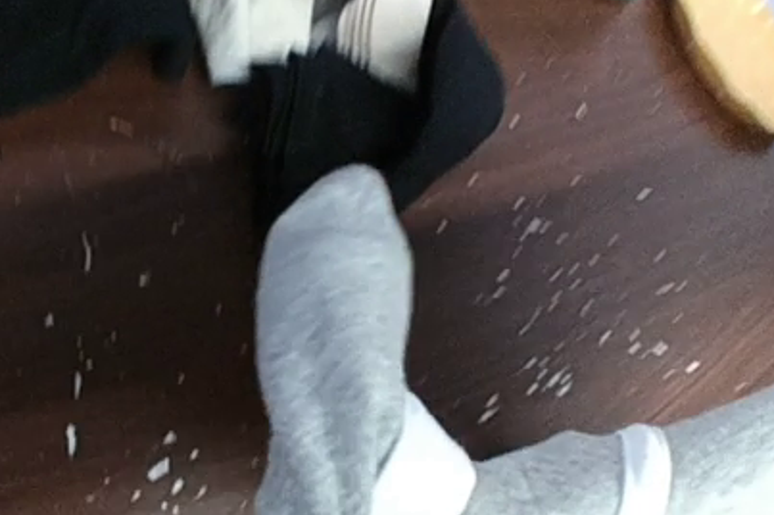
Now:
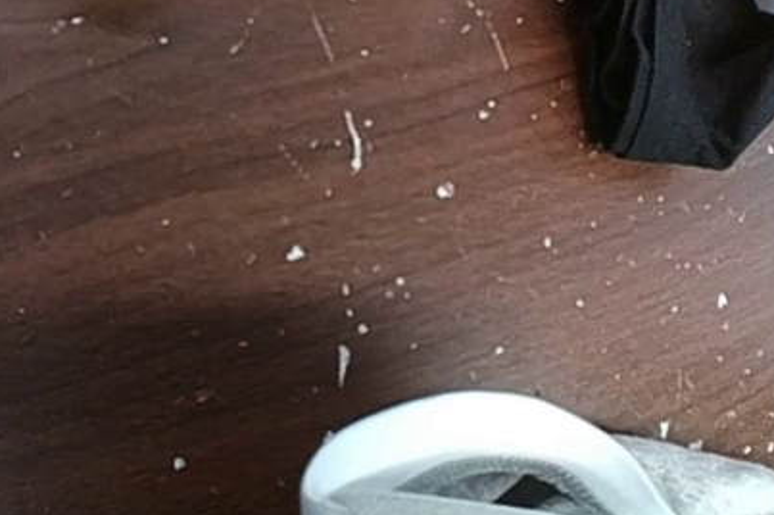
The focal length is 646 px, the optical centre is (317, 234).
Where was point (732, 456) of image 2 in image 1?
hidden
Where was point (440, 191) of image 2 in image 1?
[142, 277]
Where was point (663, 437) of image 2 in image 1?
hidden
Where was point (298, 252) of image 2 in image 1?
[50, 320]
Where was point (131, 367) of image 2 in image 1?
out of view
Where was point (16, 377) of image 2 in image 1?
out of view
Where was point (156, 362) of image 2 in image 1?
out of view
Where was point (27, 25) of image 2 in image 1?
out of view
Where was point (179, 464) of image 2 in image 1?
out of view
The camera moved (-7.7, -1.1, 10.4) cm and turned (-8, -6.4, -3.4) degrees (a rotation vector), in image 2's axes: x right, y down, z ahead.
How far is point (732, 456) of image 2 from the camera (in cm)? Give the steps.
In image 1: hidden, so can't triangulate
Depth by eye ≈ 17.9 cm
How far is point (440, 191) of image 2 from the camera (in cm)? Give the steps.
In image 1: (142, 277)
Lens distortion: small
Without the rotation = (142, 277) rotated by (8, 6.4, 3.4) degrees = (218, 179)
Shift in x = 218 - 440 = -222 px
Pixels from centre = 218 - 317 = -99 px
Depth = (focal length × move right - pixels from centre × move ahead) / shift = (646 × (-7.7) - (-99) × 10.4) / (-222) = (-4974.2 - (-1029.6)) / (-222) = -3944.6 / (-222) = 17.8 cm
